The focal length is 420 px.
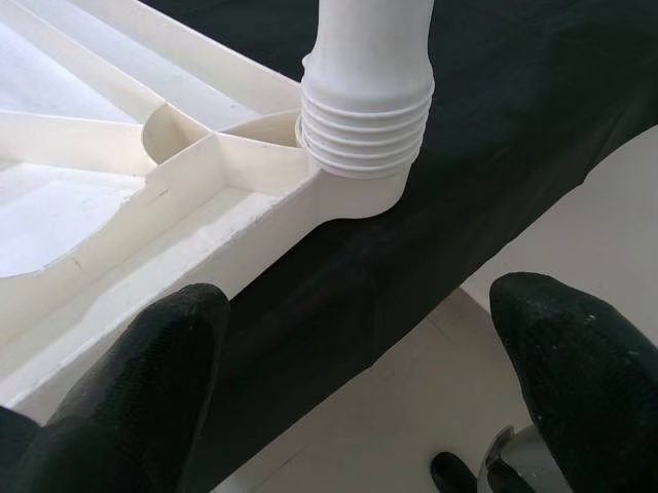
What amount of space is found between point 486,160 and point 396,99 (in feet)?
0.41

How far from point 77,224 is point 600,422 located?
0.24m

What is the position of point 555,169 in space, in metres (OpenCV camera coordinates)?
(0.152, -0.051, 0.285)

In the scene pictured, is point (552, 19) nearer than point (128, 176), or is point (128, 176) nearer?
point (128, 176)

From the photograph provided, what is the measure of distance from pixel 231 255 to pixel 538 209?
0.757ft

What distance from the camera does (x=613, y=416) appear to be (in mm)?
65

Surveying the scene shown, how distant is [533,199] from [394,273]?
128mm

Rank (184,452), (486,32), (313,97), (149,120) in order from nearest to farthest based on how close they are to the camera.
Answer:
(184,452) → (313,97) → (149,120) → (486,32)

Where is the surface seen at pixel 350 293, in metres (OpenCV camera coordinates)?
(0.009, 0.025, 0.217)

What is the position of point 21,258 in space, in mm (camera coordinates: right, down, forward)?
(-159, 7, 213)

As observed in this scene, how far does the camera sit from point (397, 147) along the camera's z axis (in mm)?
179

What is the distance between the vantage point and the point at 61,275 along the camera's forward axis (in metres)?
0.18

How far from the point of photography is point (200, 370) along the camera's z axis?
0.262 feet

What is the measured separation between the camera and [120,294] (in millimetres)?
194

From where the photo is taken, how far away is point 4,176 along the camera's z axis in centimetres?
25.2

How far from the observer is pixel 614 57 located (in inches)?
13.01

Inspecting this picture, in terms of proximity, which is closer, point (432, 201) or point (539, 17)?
point (432, 201)

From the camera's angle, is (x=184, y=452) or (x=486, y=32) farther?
(x=486, y=32)

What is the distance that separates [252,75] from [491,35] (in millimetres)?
209

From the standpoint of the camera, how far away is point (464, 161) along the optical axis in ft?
0.84

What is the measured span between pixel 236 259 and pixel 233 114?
134mm

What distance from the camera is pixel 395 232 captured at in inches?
8.94

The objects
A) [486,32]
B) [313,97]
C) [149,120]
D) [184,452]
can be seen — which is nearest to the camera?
[184,452]
